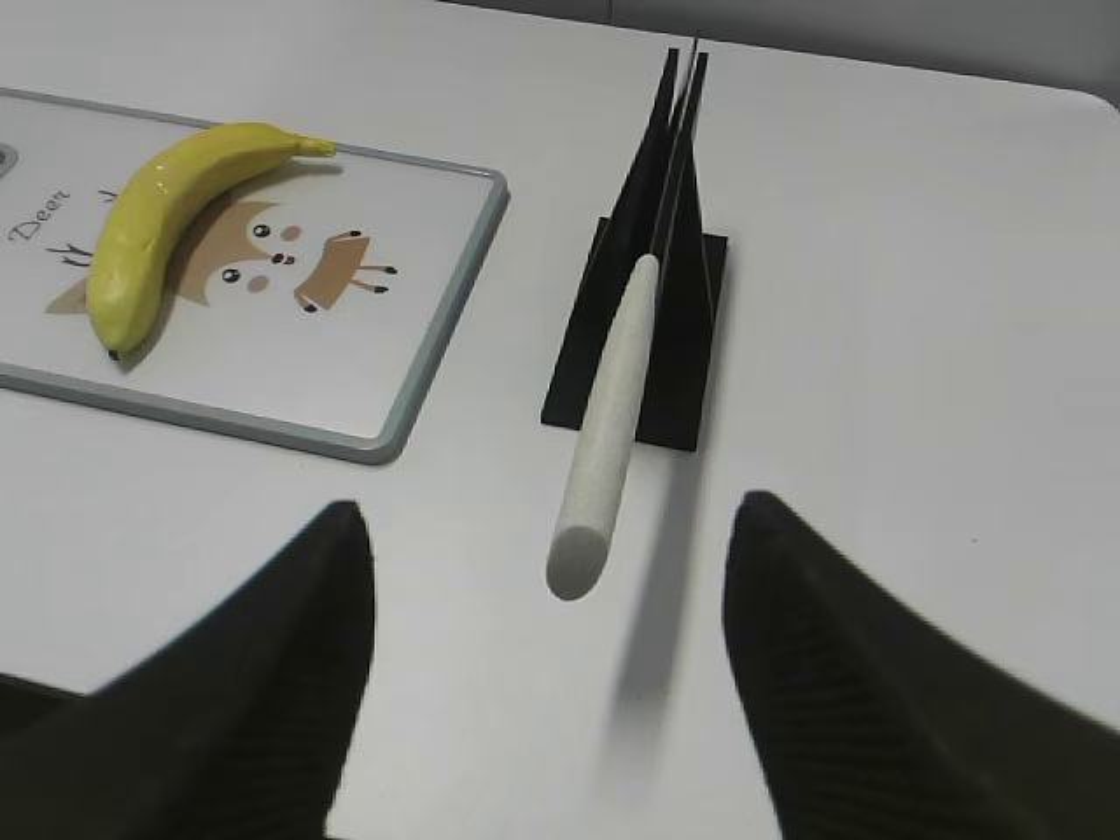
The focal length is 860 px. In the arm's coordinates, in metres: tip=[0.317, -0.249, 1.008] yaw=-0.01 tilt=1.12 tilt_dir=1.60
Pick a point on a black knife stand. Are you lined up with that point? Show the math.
Black knife stand: pixel (685, 333)
Spot straight below the gripper: below the picture
Error right in the picture ≈ 0.056 m
Error up in the picture ≈ 0.248 m
Picture right, in the arm's axes = (cos(yaw), sin(yaw)) = (cos(-0.01), sin(-0.01)) = (1.000, -0.010)
Picture up, in the arm's axes = (-sin(yaw), cos(yaw)) = (0.010, 1.000)
Move = error right · picture right + error up · picture up = 0.056 · (1.000, -0.010) + 0.248 · (0.010, 1.000) = (0.058, 0.247) m
New position = tip + move = (0.317, -0.249) + (0.058, 0.247) = (0.375, -0.002) m
Distance to move = √(0.058² + 0.247²) = 0.254 m
Lined up (within 0.02 m)? 0.254 ≥ 0.02, so no
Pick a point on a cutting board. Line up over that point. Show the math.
Cutting board: pixel (429, 298)
Spot straight below the gripper: below the picture
Error right in the picture ≈ -0.079 m
Error up in the picture ≈ 0.273 m
Picture right, in the arm's axes = (cos(yaw), sin(yaw)) = (cos(-0.01), sin(-0.01)) = (1.000, -0.010)
Picture up, in the arm's axes = (-sin(yaw), cos(yaw)) = (0.010, 1.000)
Move = error right · picture right + error up · picture up = -0.079 · (1.000, -0.010) + 0.273 · (0.010, 1.000) = (-0.076, 0.274) m
New position = tip + move = (0.317, -0.249) + (-0.076, 0.274) = (0.241, 0.025) m
Distance to move = √((-0.076)² + 0.274²) = 0.284 m
Lined up already (within 0.02 m)? 0.284 ≥ 0.02, so no
